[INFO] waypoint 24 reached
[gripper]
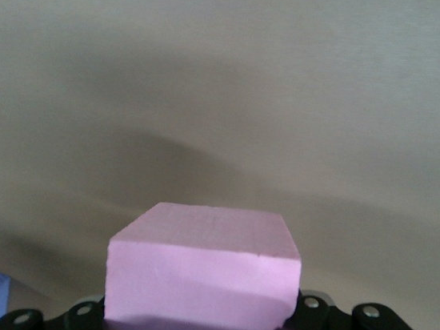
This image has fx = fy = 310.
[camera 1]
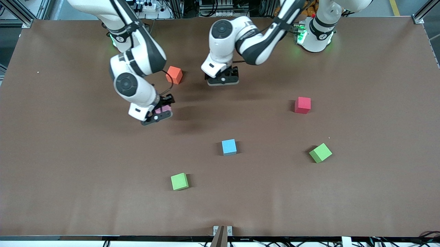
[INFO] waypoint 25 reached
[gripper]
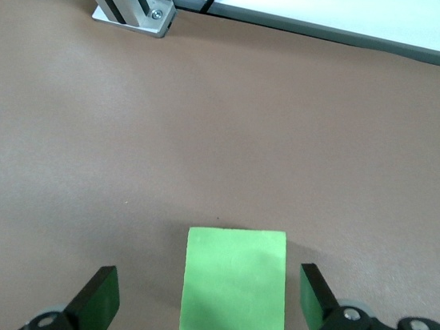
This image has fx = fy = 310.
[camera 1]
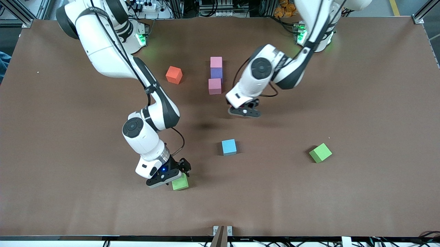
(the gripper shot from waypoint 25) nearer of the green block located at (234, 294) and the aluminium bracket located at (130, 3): green block
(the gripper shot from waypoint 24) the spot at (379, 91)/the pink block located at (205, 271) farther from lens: spot at (379, 91)
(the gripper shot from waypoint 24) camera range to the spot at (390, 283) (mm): 277
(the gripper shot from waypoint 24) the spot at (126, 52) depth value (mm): 238
